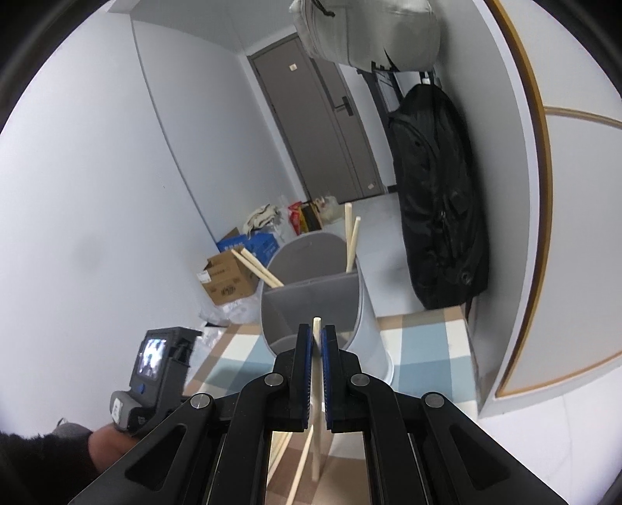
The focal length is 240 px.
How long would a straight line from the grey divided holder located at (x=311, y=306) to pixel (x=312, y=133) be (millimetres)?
2438 mm
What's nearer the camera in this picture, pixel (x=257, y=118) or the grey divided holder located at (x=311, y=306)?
the grey divided holder located at (x=311, y=306)
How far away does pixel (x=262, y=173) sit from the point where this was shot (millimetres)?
2025 mm
